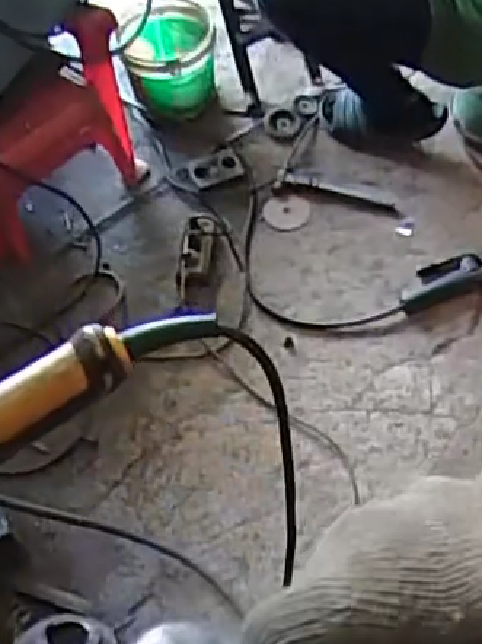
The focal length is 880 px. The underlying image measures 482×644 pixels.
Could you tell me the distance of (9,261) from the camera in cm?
163.5

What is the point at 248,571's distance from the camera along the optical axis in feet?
4.289

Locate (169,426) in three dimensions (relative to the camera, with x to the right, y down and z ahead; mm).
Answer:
(-118, 172, 1450)

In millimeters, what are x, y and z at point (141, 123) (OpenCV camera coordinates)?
(-198, -397, 1765)

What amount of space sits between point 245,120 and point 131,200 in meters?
0.279

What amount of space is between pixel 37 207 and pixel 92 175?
0.128 metres

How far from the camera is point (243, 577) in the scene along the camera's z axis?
4.267 ft

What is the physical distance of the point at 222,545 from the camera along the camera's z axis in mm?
1342

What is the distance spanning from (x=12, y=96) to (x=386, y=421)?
83.7 cm

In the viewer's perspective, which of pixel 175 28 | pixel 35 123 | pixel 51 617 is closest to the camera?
pixel 51 617

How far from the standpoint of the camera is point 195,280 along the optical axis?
5.202 feet

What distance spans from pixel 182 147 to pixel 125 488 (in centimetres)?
73.3

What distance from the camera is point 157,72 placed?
168.4cm

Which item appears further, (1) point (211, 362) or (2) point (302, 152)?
(2) point (302, 152)

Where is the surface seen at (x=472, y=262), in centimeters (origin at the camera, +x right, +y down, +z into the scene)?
(40.8, -10.4, 154.7)

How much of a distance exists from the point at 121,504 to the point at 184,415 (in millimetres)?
180

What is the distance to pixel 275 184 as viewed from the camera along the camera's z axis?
1.699 metres

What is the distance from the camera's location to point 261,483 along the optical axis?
1.403 m

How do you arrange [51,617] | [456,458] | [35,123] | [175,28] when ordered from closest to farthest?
[51,617], [456,458], [35,123], [175,28]

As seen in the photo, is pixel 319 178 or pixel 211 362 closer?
pixel 211 362

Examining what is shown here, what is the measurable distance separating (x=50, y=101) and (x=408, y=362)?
77.7 centimetres

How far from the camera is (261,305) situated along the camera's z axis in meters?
1.569

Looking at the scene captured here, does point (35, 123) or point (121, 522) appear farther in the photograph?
point (35, 123)
